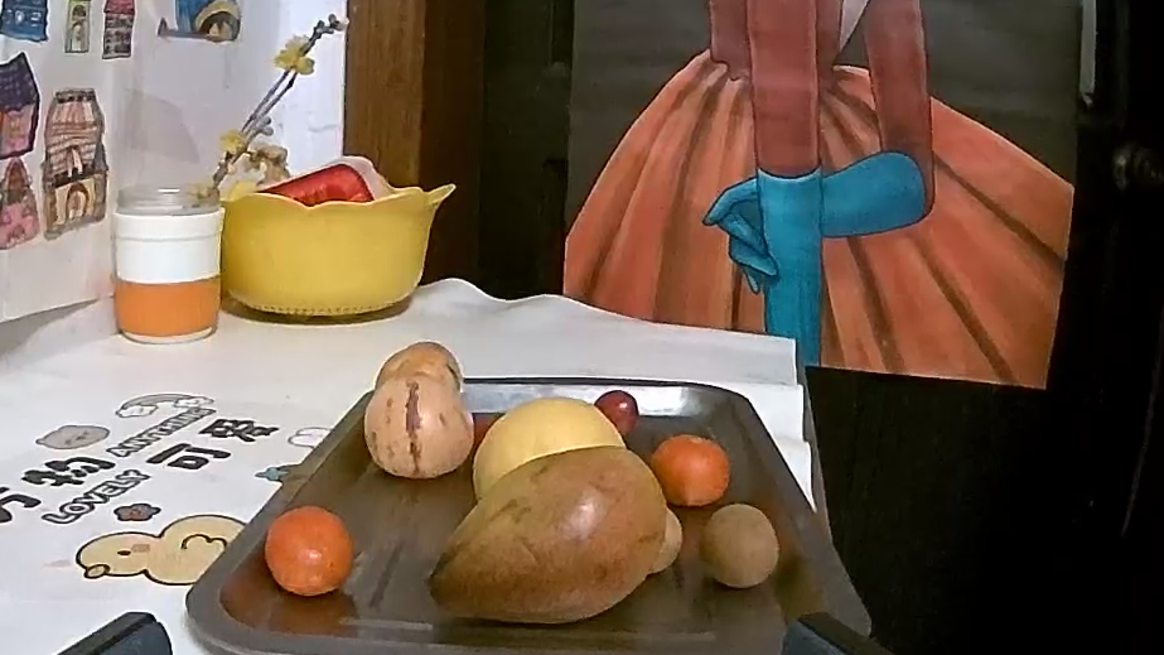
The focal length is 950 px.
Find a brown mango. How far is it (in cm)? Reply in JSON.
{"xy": [566, 535], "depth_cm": 27.5}
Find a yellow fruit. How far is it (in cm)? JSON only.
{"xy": [545, 427], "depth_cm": 33.8}
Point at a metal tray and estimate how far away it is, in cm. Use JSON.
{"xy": [700, 631], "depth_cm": 28.5}
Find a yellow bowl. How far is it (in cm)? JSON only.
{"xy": [286, 256], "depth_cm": 70.3}
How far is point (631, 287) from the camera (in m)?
1.081
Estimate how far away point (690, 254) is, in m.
1.054
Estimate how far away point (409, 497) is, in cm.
40.1
